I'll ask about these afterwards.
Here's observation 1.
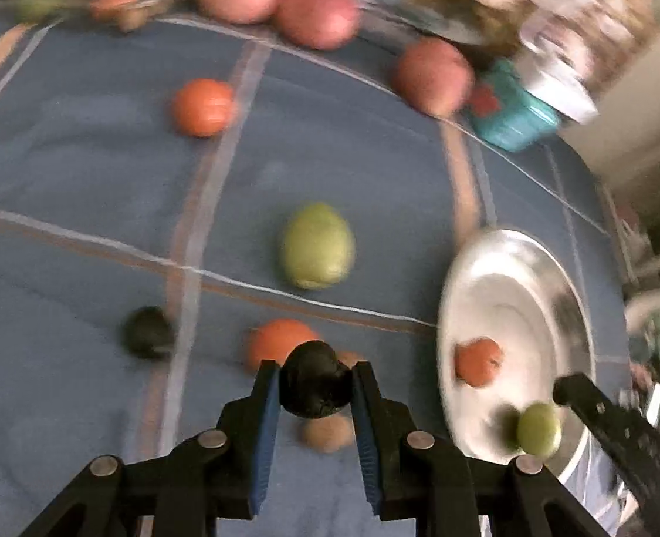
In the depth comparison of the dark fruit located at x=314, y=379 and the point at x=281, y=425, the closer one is the dark fruit located at x=314, y=379.
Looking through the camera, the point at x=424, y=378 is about 23 centimetres away.
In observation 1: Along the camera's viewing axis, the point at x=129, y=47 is 21 centimetres out.
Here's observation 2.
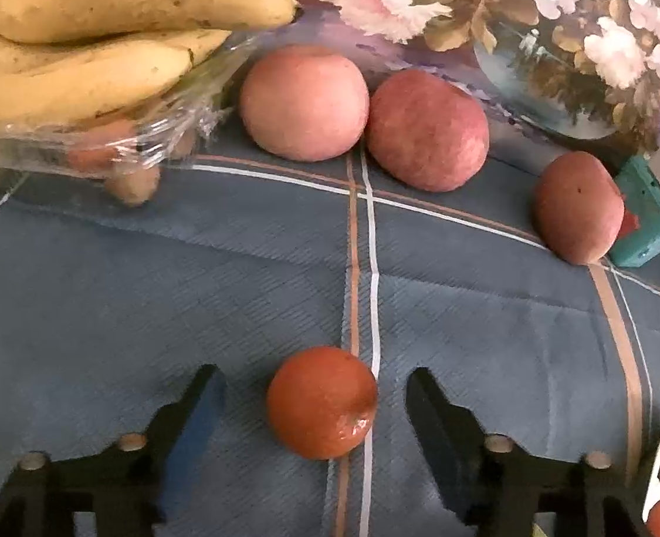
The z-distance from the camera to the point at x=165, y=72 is 12 centimetres.
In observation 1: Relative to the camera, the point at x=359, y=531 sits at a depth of 18 centimetres.
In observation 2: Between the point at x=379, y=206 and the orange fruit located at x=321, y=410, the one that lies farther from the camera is the point at x=379, y=206.
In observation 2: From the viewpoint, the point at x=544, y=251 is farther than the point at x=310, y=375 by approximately 11 centimetres.
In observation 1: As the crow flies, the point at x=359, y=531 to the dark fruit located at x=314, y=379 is 14 centimetres.
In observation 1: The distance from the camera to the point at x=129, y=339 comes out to 15 centimetres.
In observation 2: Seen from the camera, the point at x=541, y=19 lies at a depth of 17 centimetres.
